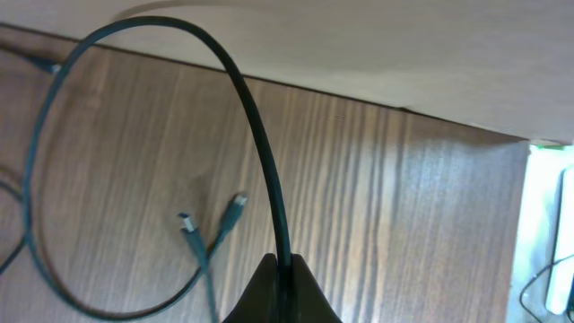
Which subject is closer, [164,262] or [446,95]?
[446,95]

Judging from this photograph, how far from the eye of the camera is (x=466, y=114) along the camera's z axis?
9.98 inches

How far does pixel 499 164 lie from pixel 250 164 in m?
0.25

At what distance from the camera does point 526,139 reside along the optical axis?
0.30 metres

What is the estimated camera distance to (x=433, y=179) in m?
0.28

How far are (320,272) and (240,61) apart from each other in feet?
0.62

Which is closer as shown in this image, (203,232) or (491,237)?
(203,232)

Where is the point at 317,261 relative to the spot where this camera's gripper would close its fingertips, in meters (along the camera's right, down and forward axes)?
(0.030, 0.055, 0.164)

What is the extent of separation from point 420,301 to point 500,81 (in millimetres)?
209

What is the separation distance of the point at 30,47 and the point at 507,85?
340 mm

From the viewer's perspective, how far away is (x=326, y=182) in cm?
26.1

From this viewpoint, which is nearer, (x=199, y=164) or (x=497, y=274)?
(x=199, y=164)

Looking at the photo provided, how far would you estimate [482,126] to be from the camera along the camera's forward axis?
279mm

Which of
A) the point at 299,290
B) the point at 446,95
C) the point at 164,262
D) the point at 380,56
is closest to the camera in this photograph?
the point at 299,290

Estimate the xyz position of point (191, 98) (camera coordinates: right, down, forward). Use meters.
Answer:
(-0.077, -0.052, 0.241)

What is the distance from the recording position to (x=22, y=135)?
221mm

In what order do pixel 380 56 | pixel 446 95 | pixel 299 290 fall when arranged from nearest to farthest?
pixel 299 290, pixel 380 56, pixel 446 95

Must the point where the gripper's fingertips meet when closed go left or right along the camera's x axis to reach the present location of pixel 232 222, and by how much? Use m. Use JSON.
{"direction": "left", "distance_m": 0.043}

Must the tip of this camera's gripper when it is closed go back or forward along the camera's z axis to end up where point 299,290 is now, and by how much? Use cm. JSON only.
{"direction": "back", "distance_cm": 2.7}

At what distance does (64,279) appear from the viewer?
225 mm

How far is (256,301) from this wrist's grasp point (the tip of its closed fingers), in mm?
33

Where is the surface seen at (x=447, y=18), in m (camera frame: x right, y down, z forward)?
(0.071, -0.062, 0.125)

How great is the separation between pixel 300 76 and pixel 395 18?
0.347 feet

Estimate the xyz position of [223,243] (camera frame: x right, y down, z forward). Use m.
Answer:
(-0.051, 0.070, 0.246)

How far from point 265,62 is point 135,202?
151mm

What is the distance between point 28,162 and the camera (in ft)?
0.72

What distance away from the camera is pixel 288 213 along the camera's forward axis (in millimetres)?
255
